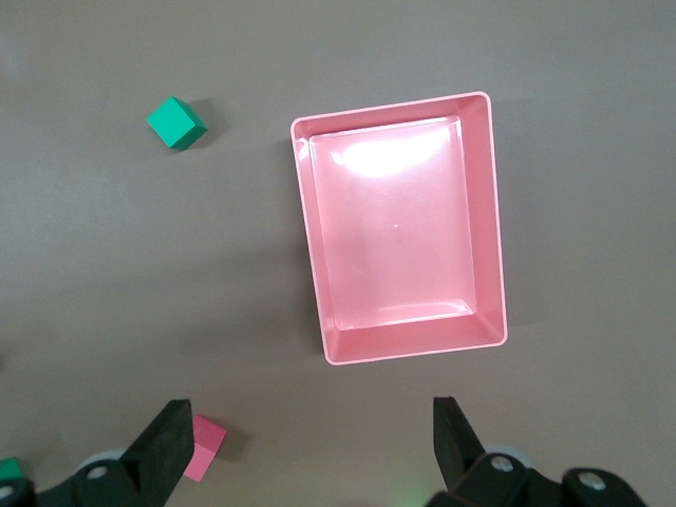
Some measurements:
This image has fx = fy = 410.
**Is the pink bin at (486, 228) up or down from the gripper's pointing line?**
Up.

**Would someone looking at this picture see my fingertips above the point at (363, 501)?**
Yes.

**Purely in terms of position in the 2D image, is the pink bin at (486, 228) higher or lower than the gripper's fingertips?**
Higher.

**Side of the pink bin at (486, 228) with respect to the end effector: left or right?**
Right.

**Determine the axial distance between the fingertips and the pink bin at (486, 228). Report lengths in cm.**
Around 38.7cm.

